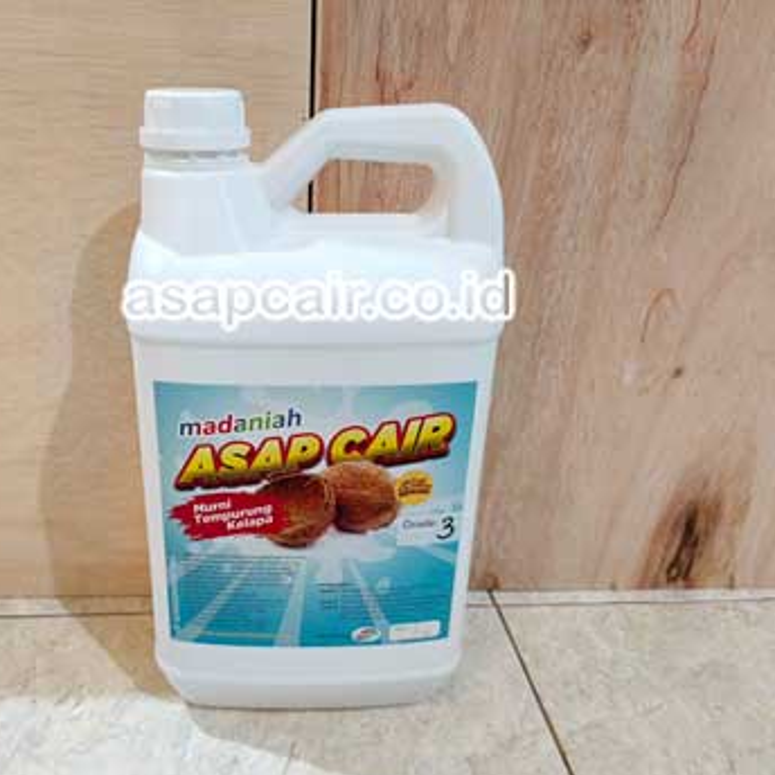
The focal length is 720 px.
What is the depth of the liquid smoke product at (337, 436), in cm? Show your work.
Edge pixels: (329, 110), (290, 708)
Actual size ≈ 32.3 cm
Size in pixels = √((329 − 290)² + (708 − 110)²) = 599 px
Distance from the camera = focal length × actual size / size in pixels = 720 × 32.3 / 599 = 38.8 cm
